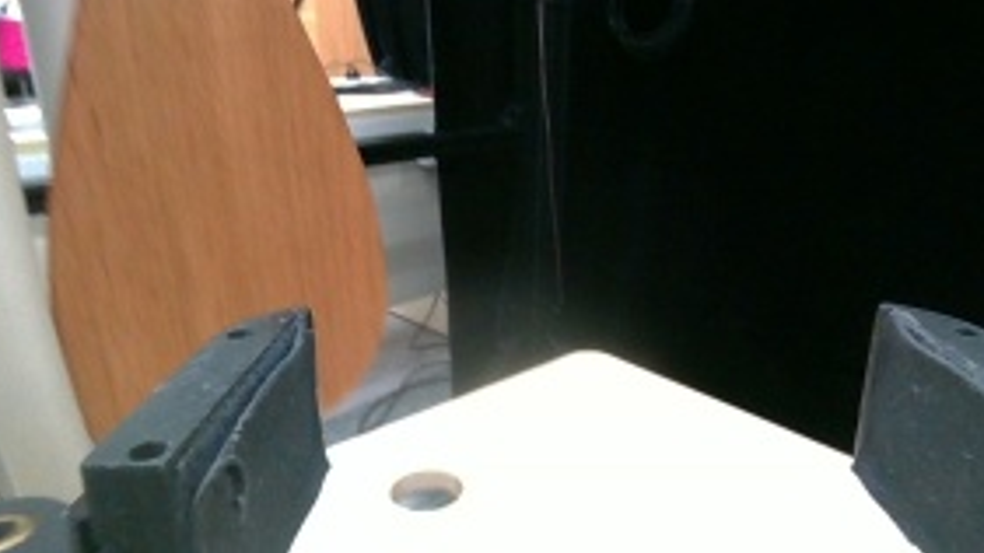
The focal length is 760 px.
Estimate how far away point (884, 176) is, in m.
1.12
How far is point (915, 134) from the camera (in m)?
1.07
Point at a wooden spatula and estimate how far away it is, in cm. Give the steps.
Position in the image: (211, 204)
Edges: (59, 167), (343, 127)
Apparent size = √((343 - 59)² + (167 - 127)²) = 287 px
Real size ≈ 5.5 cm
Depth = focal length · real size / apparent size = 760 · 5.5 / 287 = 14.6 cm
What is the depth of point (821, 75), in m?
1.15
